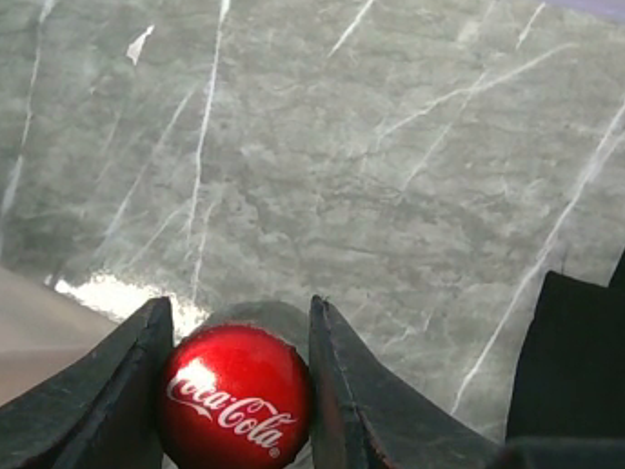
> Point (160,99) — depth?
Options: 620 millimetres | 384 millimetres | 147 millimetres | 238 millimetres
384 millimetres
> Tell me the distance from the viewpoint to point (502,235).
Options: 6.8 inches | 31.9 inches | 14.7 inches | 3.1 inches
14.7 inches
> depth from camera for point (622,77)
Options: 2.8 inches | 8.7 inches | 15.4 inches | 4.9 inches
15.4 inches
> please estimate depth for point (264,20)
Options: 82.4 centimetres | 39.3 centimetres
39.3 centimetres
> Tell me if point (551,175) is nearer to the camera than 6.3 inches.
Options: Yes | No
No
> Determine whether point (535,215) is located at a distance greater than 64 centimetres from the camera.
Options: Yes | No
No
